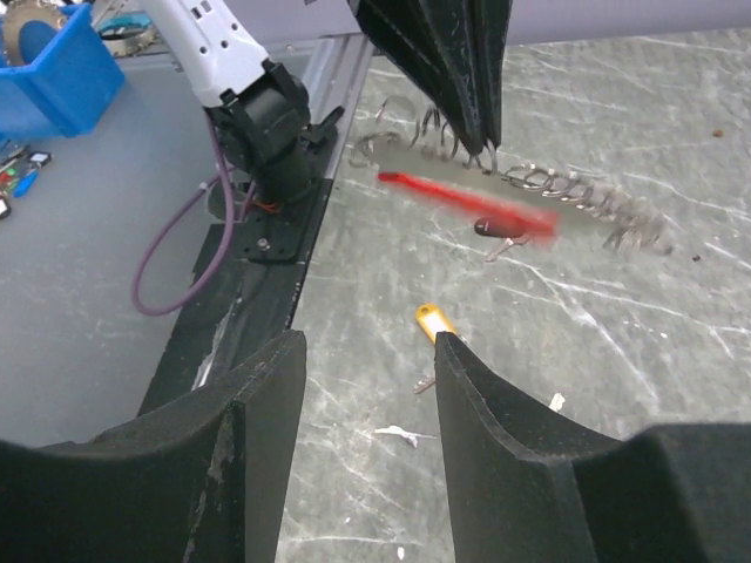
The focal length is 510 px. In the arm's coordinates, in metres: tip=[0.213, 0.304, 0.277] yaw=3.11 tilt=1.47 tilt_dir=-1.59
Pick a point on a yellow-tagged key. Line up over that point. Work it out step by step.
Yellow-tagged key: at (431, 317)
Spot straight below the gripper: (449, 511)
Gap right in the image ≈ -0.004 m
Gap up in the image ≈ 0.160 m
Image right, in the arm's axes = (cos(yaw), sin(yaw)) = (cos(3.11), sin(3.11)) = (-1.000, 0.032)
Image up, in the arm's axes = (-sin(yaw), cos(yaw)) = (-0.032, -1.000)
Move = gap right × image right + gap up × image up = -0.004 × (-1.000, 0.032) + 0.160 × (-0.032, -1.000) = (-0.001, -0.160) m
Target = tip + move = (0.213, 0.304) + (-0.001, -0.160) = (0.212, 0.144) m
Length of the move = √((-0.001)² + (-0.160)²) = 0.160 m
Lined up before the move (within 0.02 m)? 0.160 ≥ 0.02, so no
